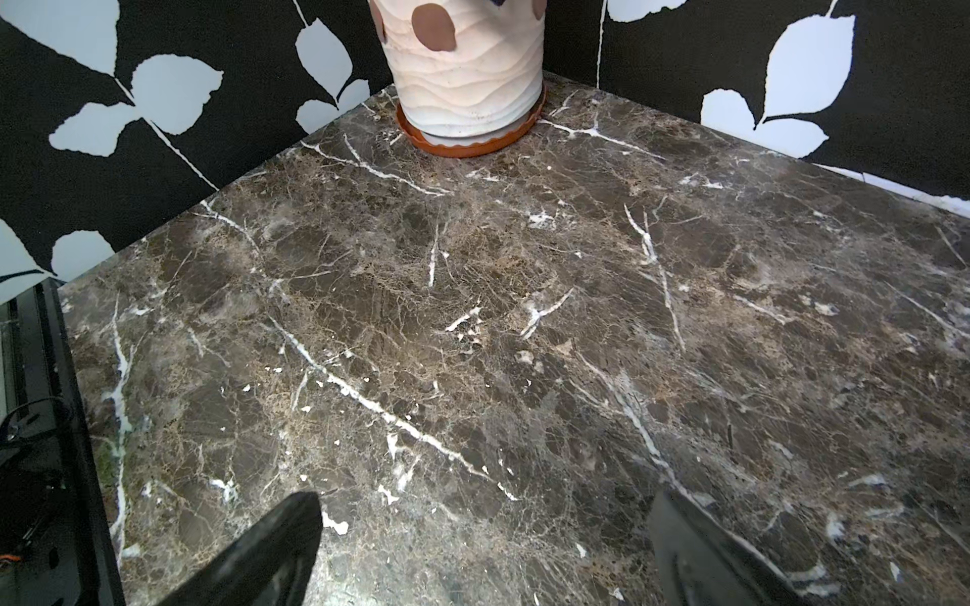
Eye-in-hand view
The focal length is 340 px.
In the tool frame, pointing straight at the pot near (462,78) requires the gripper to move up.
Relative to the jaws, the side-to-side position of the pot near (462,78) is 2.4 cm to the left.
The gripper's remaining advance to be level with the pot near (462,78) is 37.4 cm.
